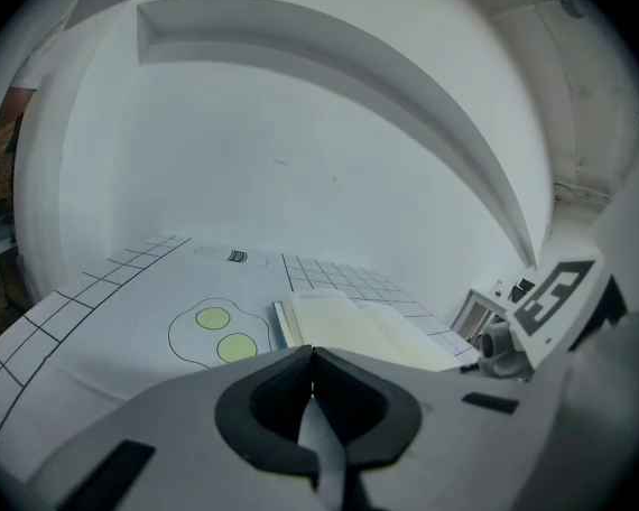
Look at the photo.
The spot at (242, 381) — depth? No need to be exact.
That's 6 cm.
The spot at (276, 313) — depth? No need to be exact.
That's 25 cm.
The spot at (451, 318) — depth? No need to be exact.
That's 116 cm.
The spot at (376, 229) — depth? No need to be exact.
That's 64 cm.
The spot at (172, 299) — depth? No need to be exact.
That's 20 cm.
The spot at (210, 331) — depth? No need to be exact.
That's 17 cm.
